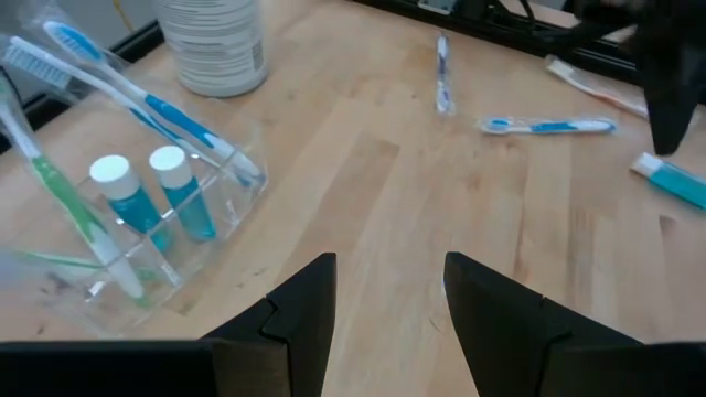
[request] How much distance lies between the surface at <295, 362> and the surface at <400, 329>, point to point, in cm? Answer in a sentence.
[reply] Measured in 3D, the distance from the surface at <295, 362> to the surface at <400, 329> is 23.1 cm.
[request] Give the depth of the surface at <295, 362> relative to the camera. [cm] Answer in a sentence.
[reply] In this image, the depth of the surface at <295, 362> is roughly 6.3 cm.
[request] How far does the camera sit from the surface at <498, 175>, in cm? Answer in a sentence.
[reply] The camera's distance to the surface at <498, 175> comes out to 38.5 cm.
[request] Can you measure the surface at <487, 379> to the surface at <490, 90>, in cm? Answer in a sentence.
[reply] The distance from the surface at <487, 379> to the surface at <490, 90> is 46.3 cm.
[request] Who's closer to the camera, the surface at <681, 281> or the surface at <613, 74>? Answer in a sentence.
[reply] Of the surface at <681, 281> and the surface at <613, 74>, nearest the camera position is the surface at <681, 281>.
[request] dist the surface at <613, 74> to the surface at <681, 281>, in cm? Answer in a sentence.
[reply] A straight line from the surface at <613, 74> to the surface at <681, 281> would be 33.0 cm long.
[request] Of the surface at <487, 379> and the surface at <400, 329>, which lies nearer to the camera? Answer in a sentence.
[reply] Between the surface at <487, 379> and the surface at <400, 329>, the one closer to the camera is the surface at <487, 379>.
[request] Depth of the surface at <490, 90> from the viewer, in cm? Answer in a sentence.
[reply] Seen from the camera, the surface at <490, 90> lies at a depth of 47.5 cm.
